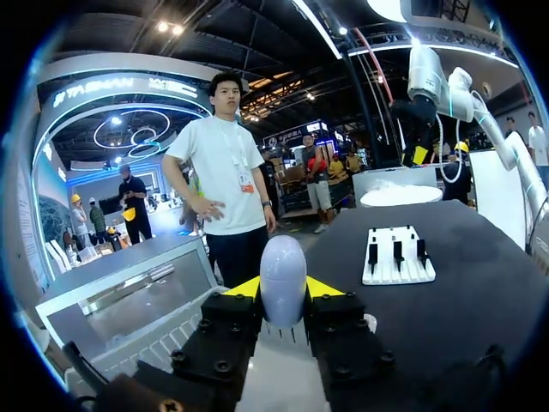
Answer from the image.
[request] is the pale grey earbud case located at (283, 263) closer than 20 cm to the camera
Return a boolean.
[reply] True
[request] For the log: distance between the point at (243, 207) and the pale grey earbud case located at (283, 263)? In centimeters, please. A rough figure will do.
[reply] 65
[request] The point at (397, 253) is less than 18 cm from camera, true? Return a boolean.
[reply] False
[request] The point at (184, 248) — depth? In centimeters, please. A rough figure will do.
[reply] 82
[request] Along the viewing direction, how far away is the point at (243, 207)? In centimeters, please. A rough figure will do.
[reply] 72
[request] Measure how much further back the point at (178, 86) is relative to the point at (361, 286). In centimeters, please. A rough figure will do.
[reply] 205
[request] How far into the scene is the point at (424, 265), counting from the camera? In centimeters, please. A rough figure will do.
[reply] 27
